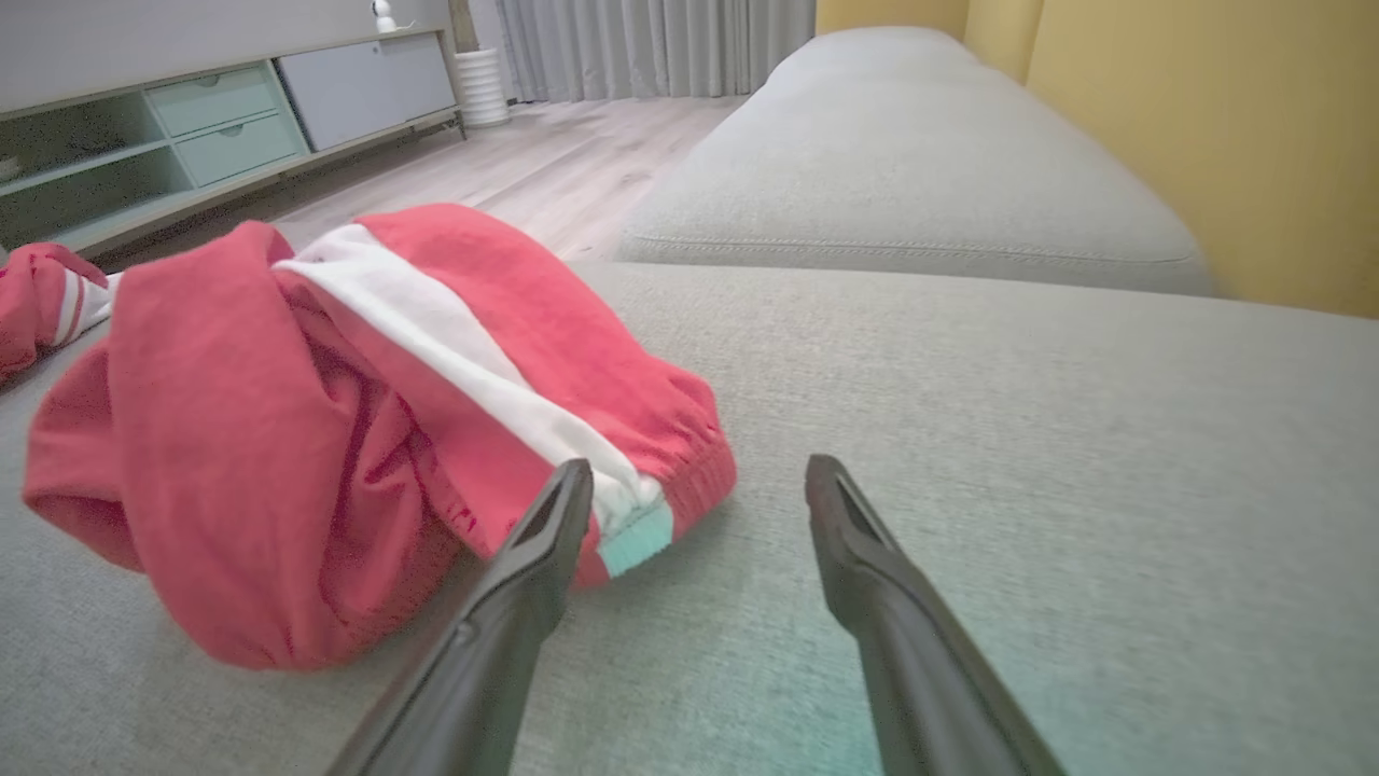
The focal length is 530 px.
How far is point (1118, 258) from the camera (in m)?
0.430
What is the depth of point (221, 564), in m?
0.116
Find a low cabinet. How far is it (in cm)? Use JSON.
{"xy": [214, 119], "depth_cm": 162.7}
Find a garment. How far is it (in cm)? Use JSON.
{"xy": [323, 431], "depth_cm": 12.4}
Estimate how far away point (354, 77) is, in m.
2.054
